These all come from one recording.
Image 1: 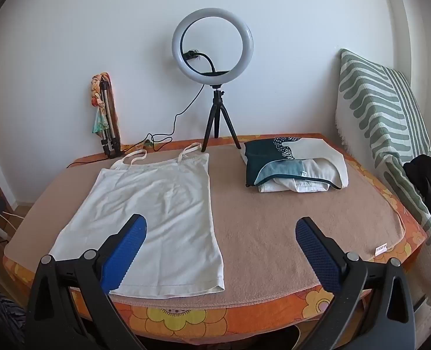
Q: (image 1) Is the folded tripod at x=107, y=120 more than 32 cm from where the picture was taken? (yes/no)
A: yes
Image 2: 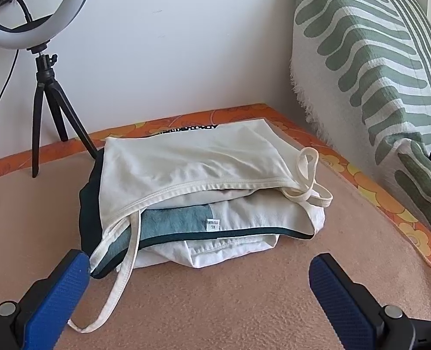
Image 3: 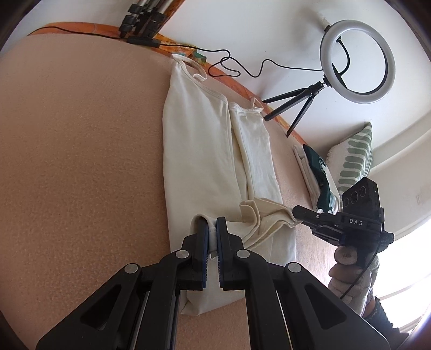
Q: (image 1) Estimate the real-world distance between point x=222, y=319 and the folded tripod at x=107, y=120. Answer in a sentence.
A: A string stretched from point x=222, y=319 to the folded tripod at x=107, y=120 would measure 71.2 cm.
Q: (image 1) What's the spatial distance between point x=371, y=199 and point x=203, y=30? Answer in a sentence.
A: The actual distance between point x=371, y=199 and point x=203, y=30 is close to 74.6 cm.
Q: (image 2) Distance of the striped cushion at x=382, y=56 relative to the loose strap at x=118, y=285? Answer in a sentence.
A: The direct distance between the loose strap at x=118, y=285 and the striped cushion at x=382, y=56 works out to 58.6 cm.
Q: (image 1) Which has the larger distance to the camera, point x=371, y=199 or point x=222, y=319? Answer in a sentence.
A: Comparing point x=371, y=199 with point x=222, y=319, the object at greater depth is point x=371, y=199.
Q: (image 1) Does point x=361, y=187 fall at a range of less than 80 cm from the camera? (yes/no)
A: yes
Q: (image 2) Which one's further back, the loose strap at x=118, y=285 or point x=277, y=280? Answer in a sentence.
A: Of the loose strap at x=118, y=285 and point x=277, y=280, the one sitting further away is point x=277, y=280.
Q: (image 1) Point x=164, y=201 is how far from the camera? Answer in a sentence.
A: The depth of point x=164, y=201 is 39.8 cm.
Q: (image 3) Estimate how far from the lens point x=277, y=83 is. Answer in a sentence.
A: The depth of point x=277, y=83 is 43.3 cm.
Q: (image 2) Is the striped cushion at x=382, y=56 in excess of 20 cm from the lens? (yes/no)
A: yes
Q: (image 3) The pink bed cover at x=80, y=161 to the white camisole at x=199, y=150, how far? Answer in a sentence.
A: A string stretched from the pink bed cover at x=80, y=161 to the white camisole at x=199, y=150 would measure 12.4 cm.
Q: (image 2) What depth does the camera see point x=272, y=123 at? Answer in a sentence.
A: From where the picture was taken, point x=272, y=123 is about 57.2 cm away.
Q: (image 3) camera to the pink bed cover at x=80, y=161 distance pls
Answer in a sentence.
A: Looking through the camera, the pink bed cover at x=80, y=161 is about 10.5 cm away.
